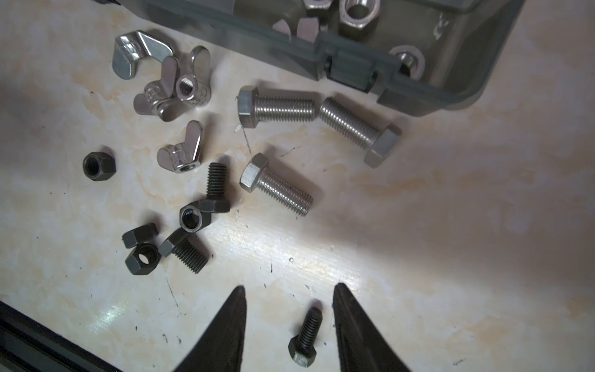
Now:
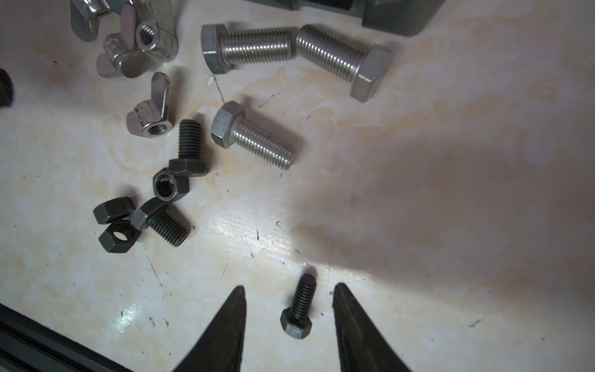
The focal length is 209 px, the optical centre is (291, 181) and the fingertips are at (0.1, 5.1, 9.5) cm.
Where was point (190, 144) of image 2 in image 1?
[217, 186]
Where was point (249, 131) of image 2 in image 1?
[273, 181]
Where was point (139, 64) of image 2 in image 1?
[176, 109]
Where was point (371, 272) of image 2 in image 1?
[371, 310]
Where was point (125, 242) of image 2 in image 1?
[149, 265]
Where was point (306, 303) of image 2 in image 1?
[312, 335]
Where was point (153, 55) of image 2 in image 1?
[189, 103]
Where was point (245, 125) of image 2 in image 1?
[270, 176]
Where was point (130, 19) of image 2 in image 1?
[171, 71]
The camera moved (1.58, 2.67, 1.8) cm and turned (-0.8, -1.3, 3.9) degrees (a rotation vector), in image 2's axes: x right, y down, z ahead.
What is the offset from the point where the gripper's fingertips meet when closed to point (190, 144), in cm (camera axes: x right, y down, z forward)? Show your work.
Same point in image 1: (217, 186)
Lens distortion: small, but non-square pixels can throw off triangulation
Depth by eye: about 13.5 cm
Right of the camera: about -6.6 cm
Down from the camera: about -2.2 cm
Offset = (right, down, depth) - fingertips = (-6.6, -2.2, 13.5) - (0.1, 5.1, 9.5) = (-6.7, -7.3, 4.0) cm
Between the fingers? no
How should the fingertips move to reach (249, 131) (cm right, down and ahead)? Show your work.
Same point in image 1: (273, 181)
Lens distortion: small
With the camera's turn undone = (273, 181) rotated by (0.8, 1.3, -3.9) degrees = (278, 179)
Parallax in y = 179 - 131 = 48 px
Pixels from centre = 179 - 181 = -2 px
Depth = (focal length * move down - pixels from centre * move ahead) / parallax = (209 * 2.67 - (-2) * 1.8) / 48 = (558.03 - (-3.6)) / 48 = 561.63 / 48 = 11.7 cm
Right of the camera: about -2.4 cm
Down from the camera: about -2.6 cm
Offset = (right, down, depth) - fingertips = (-2.4, -2.6, 11.7) - (0.1, 5.1, 9.5) = (-2.5, -7.7, 2.2) cm
Between the fingers? no
